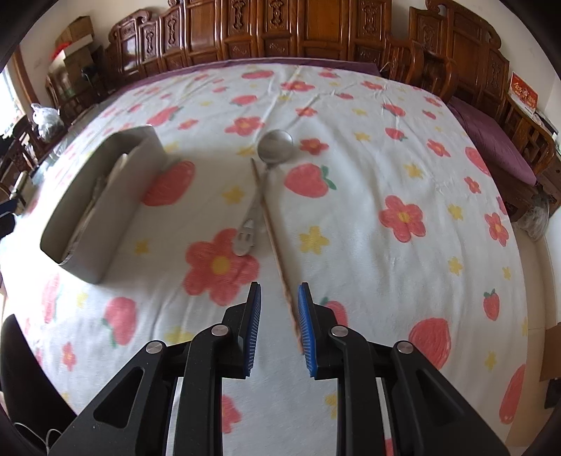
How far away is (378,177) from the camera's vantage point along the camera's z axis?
0.219 meters

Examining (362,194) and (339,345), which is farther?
(362,194)

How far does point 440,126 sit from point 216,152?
1.334 ft

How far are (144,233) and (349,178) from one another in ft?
0.745

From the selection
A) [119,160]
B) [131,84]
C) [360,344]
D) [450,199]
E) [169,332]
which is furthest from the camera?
[131,84]

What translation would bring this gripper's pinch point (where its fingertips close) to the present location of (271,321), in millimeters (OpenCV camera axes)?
(-7, 26, 23)

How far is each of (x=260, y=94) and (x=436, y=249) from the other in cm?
37.9

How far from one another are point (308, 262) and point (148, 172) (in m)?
0.217

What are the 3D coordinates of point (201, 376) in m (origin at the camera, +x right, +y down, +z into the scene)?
(-0.024, 0.043, 0.053)

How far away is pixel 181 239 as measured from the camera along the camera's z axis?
0.630 ft

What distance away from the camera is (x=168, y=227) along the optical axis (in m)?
0.200

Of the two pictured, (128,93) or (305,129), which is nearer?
(305,129)

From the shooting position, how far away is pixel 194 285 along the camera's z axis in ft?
0.555

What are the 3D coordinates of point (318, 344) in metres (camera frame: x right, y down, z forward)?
(0.015, 0.041, 0.075)

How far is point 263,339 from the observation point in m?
0.146

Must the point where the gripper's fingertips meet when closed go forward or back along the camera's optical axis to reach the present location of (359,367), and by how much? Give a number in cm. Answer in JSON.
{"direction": "back", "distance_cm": 7.1}

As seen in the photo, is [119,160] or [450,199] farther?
[119,160]

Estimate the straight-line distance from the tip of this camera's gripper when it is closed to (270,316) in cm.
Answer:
3.5

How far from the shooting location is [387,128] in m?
0.273

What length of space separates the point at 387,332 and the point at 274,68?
23.39 inches

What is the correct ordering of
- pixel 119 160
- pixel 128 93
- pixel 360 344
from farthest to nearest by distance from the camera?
pixel 128 93 > pixel 119 160 > pixel 360 344

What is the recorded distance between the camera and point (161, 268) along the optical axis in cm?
17.8

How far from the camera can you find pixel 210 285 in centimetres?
16.9

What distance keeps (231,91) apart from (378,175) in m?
0.340

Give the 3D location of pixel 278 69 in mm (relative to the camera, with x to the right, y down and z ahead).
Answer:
(-2, -417, 423)

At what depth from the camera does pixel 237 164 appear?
0.238 meters

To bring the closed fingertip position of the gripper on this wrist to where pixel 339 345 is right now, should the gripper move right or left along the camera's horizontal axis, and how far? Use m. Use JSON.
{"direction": "right", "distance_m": 0.022}
